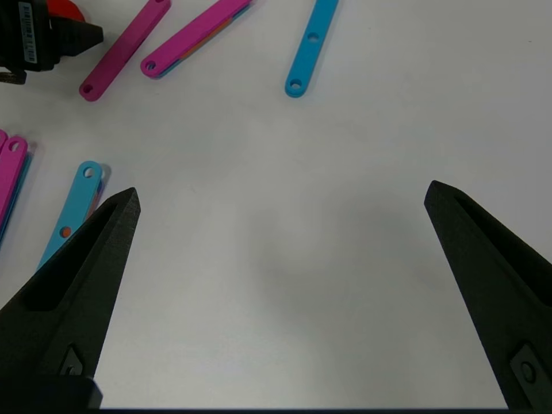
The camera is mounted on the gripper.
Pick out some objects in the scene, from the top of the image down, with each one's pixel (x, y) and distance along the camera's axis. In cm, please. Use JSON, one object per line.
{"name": "magenta plastic strip", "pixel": [180, 45], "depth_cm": 32.7}
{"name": "magenta plastic strip", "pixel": [112, 63], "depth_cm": 33.1}
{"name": "blue plastic strip", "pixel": [301, 73], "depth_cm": 31.2}
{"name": "blue plastic strip", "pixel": [86, 184], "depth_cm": 29.3}

